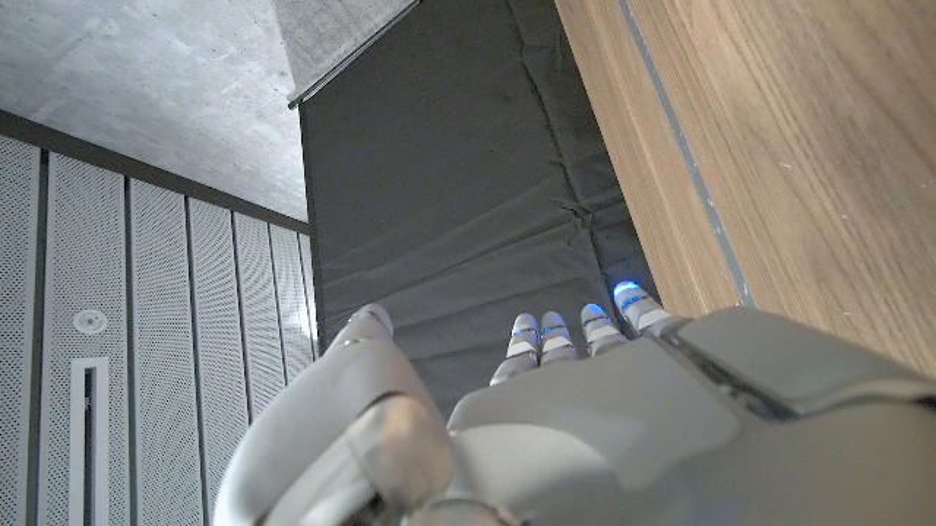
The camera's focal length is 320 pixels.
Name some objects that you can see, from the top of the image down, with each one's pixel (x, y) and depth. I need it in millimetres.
black fabric curtain: [461, 181]; 805 mm
round white ceiling device: [88, 322]; 1010 mm

